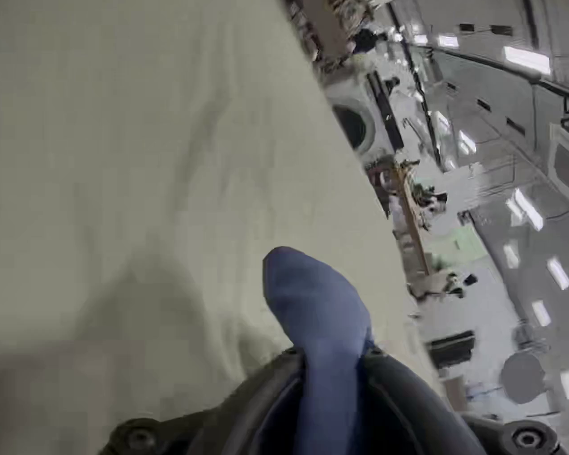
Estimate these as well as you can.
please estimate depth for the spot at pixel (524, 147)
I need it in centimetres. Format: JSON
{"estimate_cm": 515.9}
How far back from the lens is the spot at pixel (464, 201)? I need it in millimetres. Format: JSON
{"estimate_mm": 6094}
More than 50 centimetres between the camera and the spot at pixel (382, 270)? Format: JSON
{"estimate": true}
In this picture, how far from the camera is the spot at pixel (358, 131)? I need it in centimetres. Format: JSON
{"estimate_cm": 156.2}
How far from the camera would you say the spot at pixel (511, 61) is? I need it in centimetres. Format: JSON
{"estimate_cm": 238.5}
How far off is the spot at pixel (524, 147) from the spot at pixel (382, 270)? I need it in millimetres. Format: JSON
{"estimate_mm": 8640}
